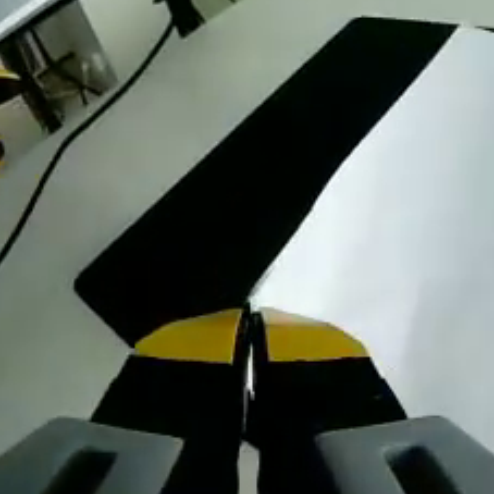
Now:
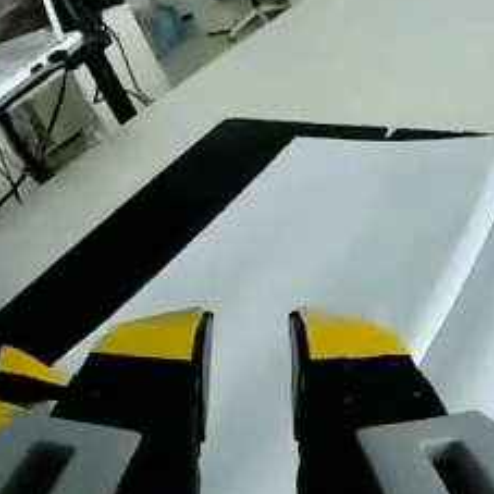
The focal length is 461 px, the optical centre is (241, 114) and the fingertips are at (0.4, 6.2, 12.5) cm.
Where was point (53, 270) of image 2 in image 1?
[199, 170]
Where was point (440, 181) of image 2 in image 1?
out of view
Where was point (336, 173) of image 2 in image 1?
out of view
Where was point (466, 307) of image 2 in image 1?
out of view
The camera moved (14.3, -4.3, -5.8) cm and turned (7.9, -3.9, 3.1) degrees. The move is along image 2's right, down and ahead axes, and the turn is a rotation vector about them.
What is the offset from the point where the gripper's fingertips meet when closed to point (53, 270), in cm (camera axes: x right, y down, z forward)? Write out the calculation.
Match in image 1: (199, 170)
Lens distortion: too large to triangulate
Estimated depth ≈ 33.2 cm
Right of the camera ≈ -15.1 cm
Down from the camera ≈ 12.5 cm
Offset = (right, down, depth) - fingertips = (-15.1, 12.5, 33.2) - (0.4, 6.2, 12.5) = (-15.5, 6.3, 20.7) cm
Between the fingers? no
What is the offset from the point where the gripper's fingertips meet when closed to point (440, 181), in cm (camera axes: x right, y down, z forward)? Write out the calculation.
Match in image 1: out of view, so can't triangulate
Estimated depth ≈ 23.9 cm
Right of the camera ≈ 11.1 cm
Down from the camera ≈ 3.7 cm
Offset = (right, down, depth) - fingertips = (11.1, 3.7, 23.9) - (0.4, 6.2, 12.5) = (10.7, -2.5, 11.4) cm
Between the fingers? no
